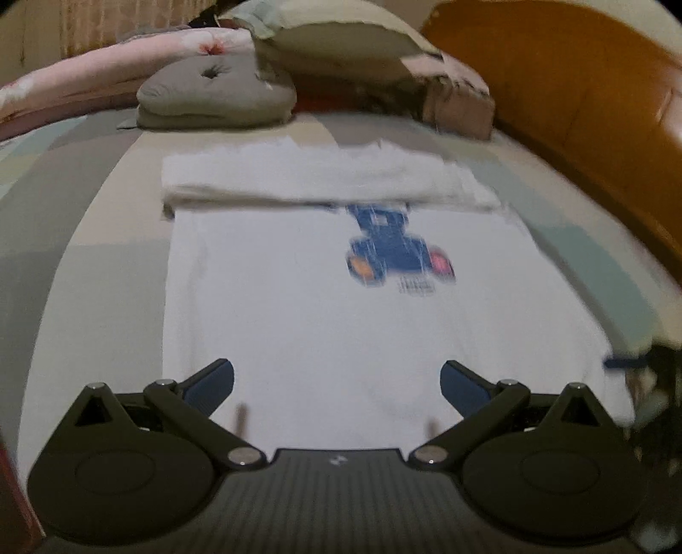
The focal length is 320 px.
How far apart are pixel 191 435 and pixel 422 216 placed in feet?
1.107

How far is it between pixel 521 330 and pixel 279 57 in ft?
2.481

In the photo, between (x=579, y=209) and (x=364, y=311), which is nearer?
(x=364, y=311)

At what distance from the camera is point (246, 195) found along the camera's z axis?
313 mm

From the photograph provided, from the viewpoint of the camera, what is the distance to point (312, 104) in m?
0.654

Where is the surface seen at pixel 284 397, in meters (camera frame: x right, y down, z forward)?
(-0.031, 0.065, 0.177)

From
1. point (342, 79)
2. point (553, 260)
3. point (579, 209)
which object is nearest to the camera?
point (553, 260)

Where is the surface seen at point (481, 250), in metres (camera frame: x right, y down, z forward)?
(0.159, -0.040, 0.325)

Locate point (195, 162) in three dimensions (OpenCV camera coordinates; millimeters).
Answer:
(-179, -158, 352)

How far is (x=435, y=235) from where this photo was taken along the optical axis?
32.9 cm

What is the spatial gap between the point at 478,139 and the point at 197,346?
84.6cm

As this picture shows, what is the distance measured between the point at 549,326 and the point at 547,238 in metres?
0.209

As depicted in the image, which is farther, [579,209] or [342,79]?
[342,79]

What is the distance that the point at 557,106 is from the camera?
2.344 ft

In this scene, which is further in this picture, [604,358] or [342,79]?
[342,79]

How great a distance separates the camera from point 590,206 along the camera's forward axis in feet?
1.971

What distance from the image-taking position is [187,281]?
0.224m

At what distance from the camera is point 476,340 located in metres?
0.232

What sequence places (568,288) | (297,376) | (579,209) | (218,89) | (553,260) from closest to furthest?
(297,376)
(568,288)
(553,260)
(218,89)
(579,209)

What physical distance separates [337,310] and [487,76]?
4.201 feet

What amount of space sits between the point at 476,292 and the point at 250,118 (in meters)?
0.462

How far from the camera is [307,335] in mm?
212

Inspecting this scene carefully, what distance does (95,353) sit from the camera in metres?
0.167
